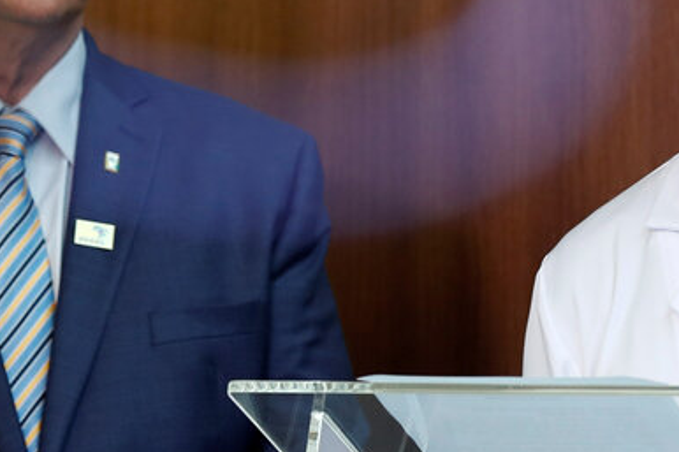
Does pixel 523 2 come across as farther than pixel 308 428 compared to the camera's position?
Yes

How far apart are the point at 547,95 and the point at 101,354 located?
85 cm

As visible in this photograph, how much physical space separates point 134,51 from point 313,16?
0.30m

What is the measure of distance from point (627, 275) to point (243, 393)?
189cm

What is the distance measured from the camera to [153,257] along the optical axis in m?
5.87

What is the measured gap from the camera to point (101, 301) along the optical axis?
578 cm

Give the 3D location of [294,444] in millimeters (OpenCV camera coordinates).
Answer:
(-42, 205, 3591)

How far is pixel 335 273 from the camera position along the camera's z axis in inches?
240

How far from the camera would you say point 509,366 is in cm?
602

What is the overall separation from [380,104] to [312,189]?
184 millimetres

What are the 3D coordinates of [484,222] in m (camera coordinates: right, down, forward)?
(0.23, -0.01, 6.08)

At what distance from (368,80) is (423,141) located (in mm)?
133

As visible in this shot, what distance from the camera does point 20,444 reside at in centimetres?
566

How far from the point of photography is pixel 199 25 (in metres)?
6.18

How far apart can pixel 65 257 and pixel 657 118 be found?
3.15 ft

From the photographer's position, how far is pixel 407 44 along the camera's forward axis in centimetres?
611

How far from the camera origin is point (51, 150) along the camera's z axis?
592 cm

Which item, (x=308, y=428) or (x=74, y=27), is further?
(x=74, y=27)

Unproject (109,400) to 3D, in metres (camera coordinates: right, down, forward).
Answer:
(-0.34, 0.26, 5.71)

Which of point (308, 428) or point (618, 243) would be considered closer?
point (308, 428)

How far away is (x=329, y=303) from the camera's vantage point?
19.6 feet
